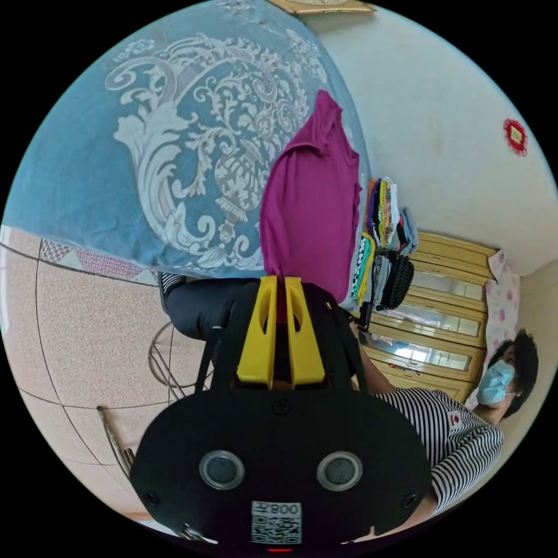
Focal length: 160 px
[request] Distance from camera to the surface at (253, 417): does it exceed 0.07 ft?
[reply] Yes.
[request] Can you tell how far the surface at (379, 347) is from the camera? Use a full sentence.
[reply] The distance from the camera to the surface at (379, 347) comes out to 9.3 ft.
[request] How distant is the surface at (382, 151) from the surface at (403, 294)? Use a full sentence.
[reply] The estimated distance from the surface at (382, 151) to the surface at (403, 294) is 5.7 ft.
[request] So how far away from us is the surface at (382, 151) in this picture? Use a full sentence.
[reply] In this image, the depth of the surface at (382, 151) is roughly 4.2 ft.
[request] Work out how far the surface at (215, 257) is from the camera's viewpoint. Use a full sentence.
[reply] Looking through the camera, the surface at (215, 257) is about 1.2 ft away.
[request] Is the surface at (403, 294) further away from the camera than the surface at (152, 247)?
[reply] Yes.
[request] How far is the surface at (404, 304) from me, looking through this camera? Use a full sentence.
[reply] The estimated depth of the surface at (404, 304) from the camera is 8.5 ft.
